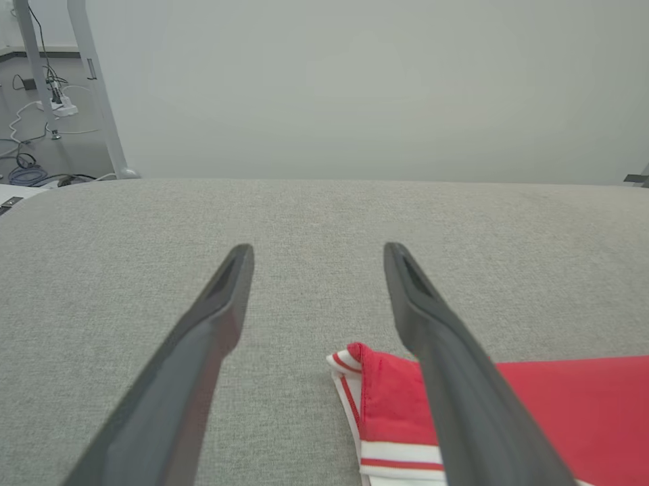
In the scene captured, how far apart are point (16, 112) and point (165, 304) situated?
2.041 meters

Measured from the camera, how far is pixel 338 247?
0.334m

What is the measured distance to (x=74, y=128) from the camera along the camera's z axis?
4.586 ft

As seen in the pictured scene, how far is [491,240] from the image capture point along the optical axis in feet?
1.207

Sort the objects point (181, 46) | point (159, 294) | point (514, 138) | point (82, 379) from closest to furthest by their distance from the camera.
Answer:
1. point (82, 379)
2. point (159, 294)
3. point (181, 46)
4. point (514, 138)

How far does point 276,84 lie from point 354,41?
0.154 meters

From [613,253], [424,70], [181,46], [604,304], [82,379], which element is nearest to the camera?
[82,379]

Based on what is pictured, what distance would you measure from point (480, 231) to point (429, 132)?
0.363 meters

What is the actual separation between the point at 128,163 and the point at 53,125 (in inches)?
40.93

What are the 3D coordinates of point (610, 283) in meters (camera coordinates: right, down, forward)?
(0.283, 0.040, 0.334)

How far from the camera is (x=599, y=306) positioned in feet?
1.003

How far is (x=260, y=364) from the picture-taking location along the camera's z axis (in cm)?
23.3

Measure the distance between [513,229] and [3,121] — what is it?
6.995ft

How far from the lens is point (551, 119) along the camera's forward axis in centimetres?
67.6

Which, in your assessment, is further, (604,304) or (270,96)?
(270,96)

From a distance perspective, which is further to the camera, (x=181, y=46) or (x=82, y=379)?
(x=181, y=46)

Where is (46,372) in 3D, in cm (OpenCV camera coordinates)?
(-19.0, 9.0, 21.2)

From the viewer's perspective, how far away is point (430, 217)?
0.394 meters

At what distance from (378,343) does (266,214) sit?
0.633 ft

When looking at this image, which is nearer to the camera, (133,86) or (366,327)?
(366,327)

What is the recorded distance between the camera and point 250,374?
226 mm

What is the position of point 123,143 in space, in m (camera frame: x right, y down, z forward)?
(-0.406, -0.202, 0.630)

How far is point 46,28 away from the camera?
2162mm
